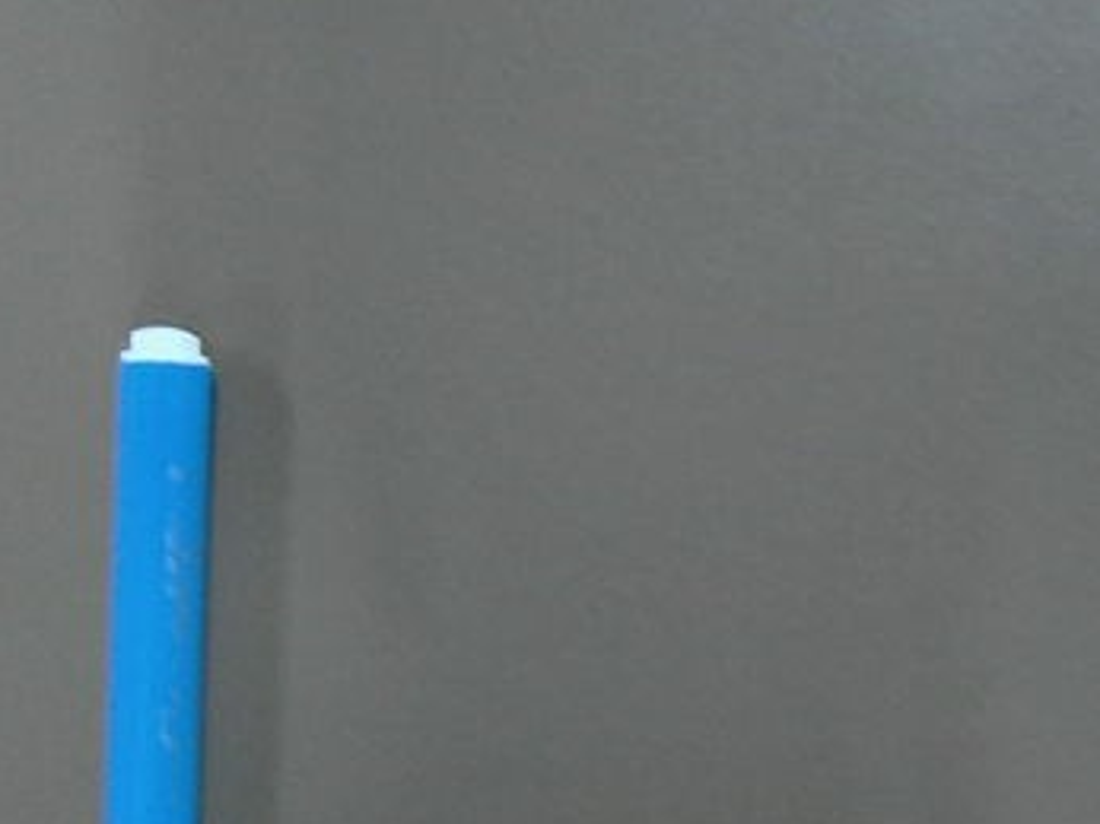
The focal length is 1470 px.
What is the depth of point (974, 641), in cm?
24.9
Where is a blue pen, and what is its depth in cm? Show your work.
Pixel: (163, 370)
Edges: (110, 721), (202, 724)
Apparent span = √((202 − 110)² + (724 − 721)²) = 92 px
True span ≈ 1.5 cm
Distance from the camera = focal length × true span ÷ apparent span = 1470 × 1.5 ÷ 92 = 24.0 cm
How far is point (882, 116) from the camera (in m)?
0.26
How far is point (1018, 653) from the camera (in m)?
0.25
